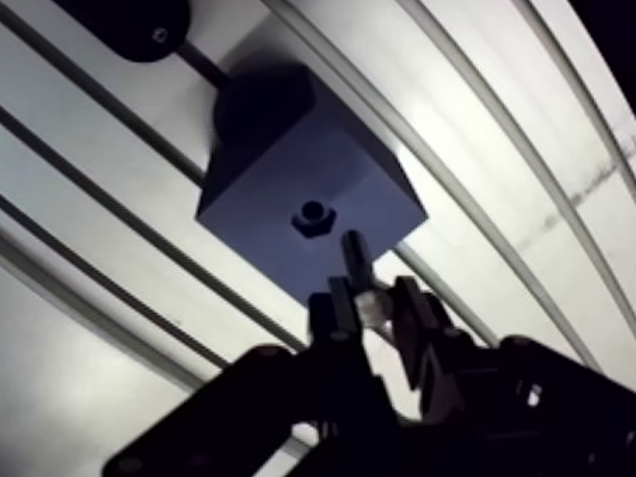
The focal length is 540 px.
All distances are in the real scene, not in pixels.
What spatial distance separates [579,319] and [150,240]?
317 mm

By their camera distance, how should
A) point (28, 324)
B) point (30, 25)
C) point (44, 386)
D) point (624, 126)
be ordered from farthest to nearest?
point (44, 386) > point (28, 324) > point (624, 126) > point (30, 25)

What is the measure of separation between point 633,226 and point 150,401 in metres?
0.379

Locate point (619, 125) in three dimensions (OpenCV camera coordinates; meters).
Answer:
(0.193, -0.072, 0.299)

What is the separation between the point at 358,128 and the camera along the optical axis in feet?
0.849

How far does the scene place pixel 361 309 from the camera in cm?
17.0

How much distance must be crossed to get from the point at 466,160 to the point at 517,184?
3.9 cm

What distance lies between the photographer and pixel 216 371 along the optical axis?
0.378 metres

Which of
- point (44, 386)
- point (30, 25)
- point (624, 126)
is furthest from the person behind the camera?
point (44, 386)

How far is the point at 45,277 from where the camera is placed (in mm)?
324

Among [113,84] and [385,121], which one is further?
[385,121]

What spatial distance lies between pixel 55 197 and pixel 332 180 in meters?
0.176

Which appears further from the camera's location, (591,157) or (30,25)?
(591,157)

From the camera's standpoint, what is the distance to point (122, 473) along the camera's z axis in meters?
0.086

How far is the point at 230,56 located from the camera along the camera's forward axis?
0.265 meters

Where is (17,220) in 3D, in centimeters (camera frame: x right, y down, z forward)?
(-18.9, -1.2, 30.3)

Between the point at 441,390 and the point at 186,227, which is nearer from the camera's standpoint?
the point at 441,390

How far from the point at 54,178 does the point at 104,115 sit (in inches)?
2.08

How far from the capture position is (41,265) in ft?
1.058

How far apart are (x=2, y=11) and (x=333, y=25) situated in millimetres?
181

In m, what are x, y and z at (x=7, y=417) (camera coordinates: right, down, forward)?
(-0.261, 0.153, 0.384)

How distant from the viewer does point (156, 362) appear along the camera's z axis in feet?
1.193

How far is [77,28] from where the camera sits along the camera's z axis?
24.6 centimetres
